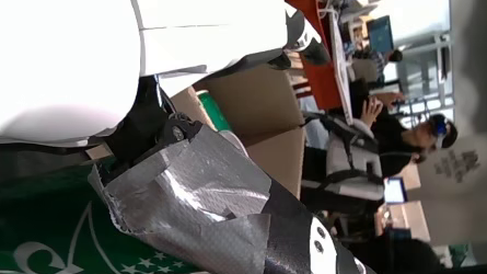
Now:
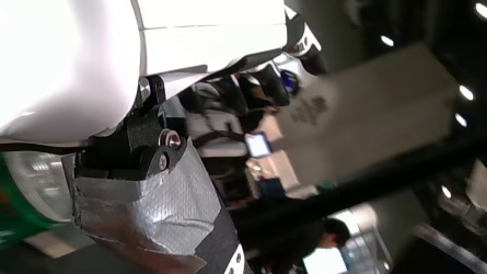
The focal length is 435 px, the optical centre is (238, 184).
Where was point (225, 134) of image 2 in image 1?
[365, 174]
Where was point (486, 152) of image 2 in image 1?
out of view
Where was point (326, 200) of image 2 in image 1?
out of view
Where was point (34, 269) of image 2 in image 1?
out of view
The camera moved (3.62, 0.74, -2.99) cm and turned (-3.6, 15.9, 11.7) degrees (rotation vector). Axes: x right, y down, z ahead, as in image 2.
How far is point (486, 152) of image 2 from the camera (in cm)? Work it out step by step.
Match in image 1: out of view, so can't triangulate
Estimated depth: about 70.8 cm
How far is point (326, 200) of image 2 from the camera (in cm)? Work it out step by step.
Match in image 1: out of view, so can't triangulate
Estimated depth: about 72.3 cm
